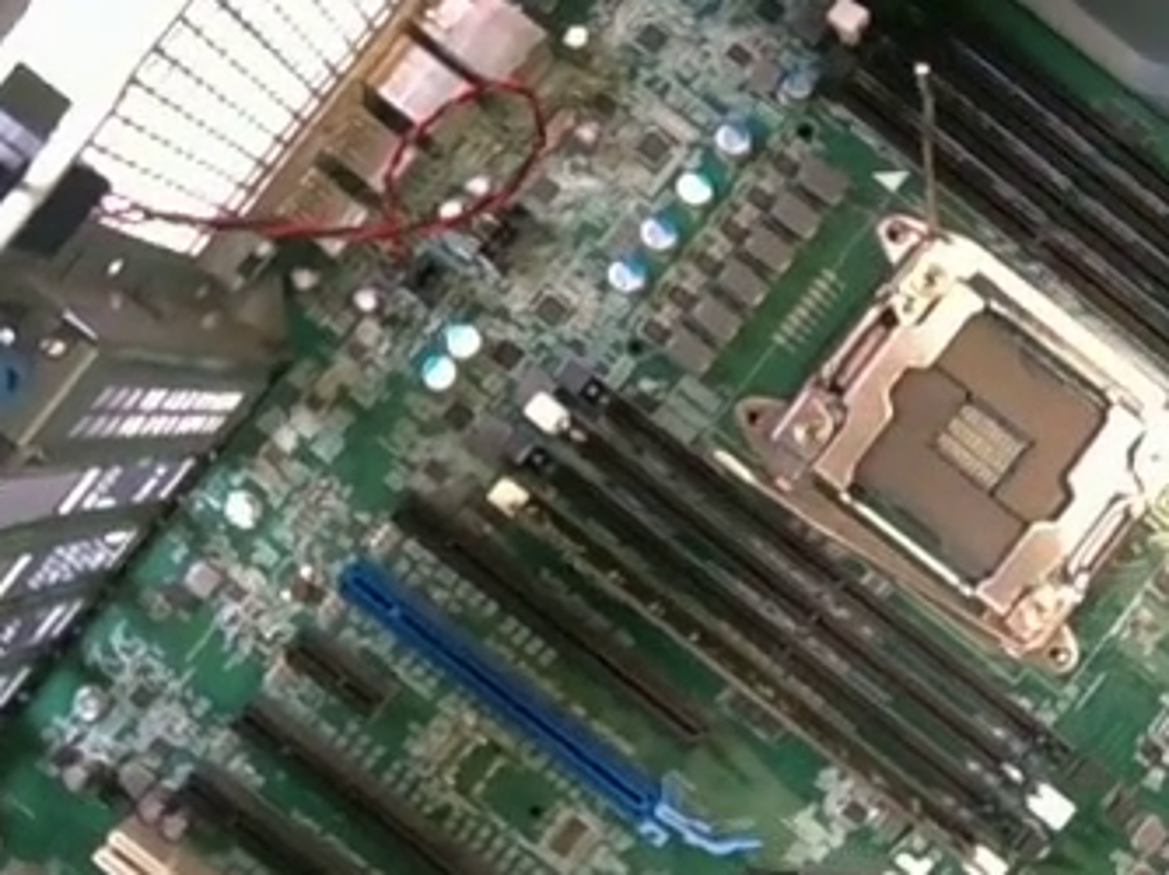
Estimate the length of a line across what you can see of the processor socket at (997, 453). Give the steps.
Physical size: about 8.1 cm
Endpoints: (844, 338), (1115, 542)
Size in pixels = sqrt((1115 - 844)^2 + (542 - 338)^2) = 339 px
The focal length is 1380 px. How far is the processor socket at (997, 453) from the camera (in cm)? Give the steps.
Distance from the camera = focal length * physical size / size in pixels = 1380 * 8.1 / 339 = 33.0 cm
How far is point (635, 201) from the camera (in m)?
0.333
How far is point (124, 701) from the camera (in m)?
0.328
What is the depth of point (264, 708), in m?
0.321
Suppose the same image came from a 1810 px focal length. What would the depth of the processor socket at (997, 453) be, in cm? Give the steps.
Distance from the camera = focal length * physical size / size in pixels = 1810 * 8.1 / 339 = 43.2 cm
